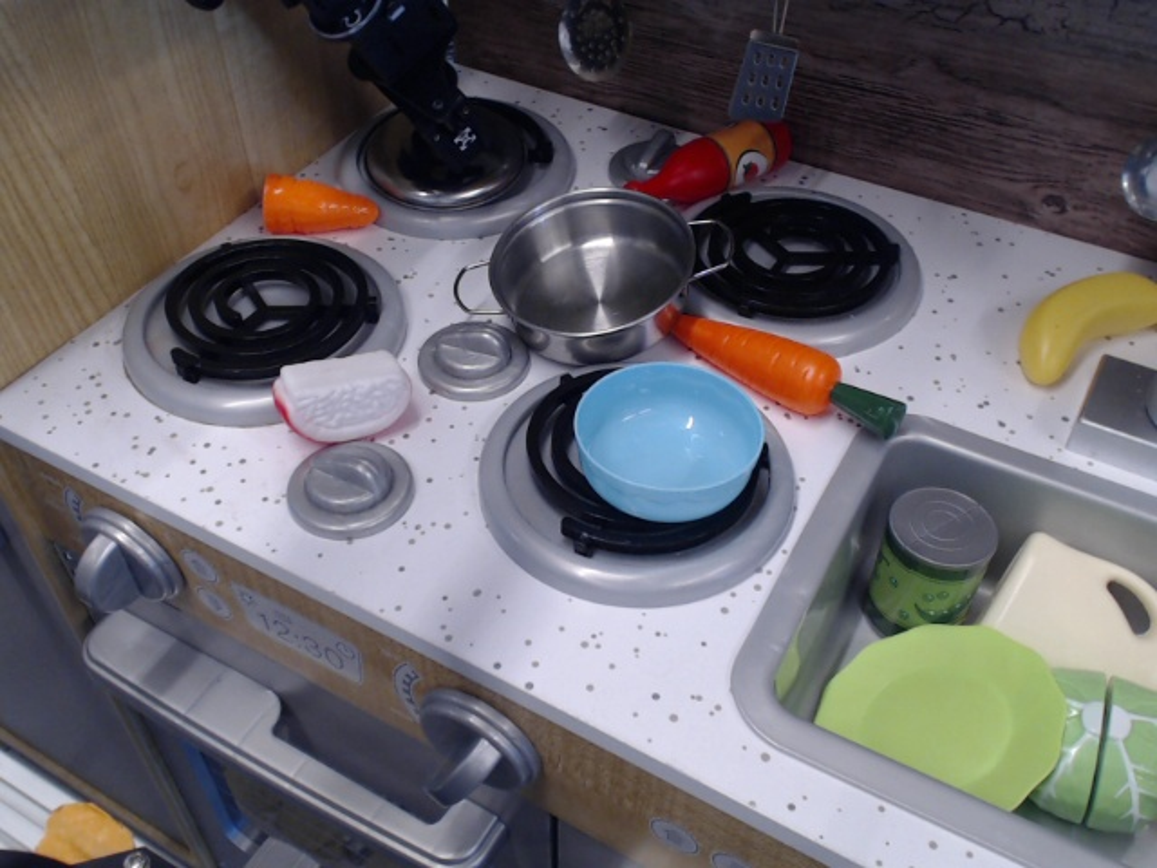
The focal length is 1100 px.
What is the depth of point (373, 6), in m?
0.500
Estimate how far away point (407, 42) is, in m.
0.533
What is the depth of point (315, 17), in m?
0.506
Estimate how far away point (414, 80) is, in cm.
53.4
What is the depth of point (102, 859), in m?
0.269
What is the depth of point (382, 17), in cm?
51.3
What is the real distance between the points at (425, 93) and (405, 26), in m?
0.032
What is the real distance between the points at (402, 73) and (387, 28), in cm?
2.4
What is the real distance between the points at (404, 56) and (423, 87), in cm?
2.1
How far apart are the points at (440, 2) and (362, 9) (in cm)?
4.8
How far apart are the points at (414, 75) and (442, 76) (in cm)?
1.5
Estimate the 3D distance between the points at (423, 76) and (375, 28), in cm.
3.2
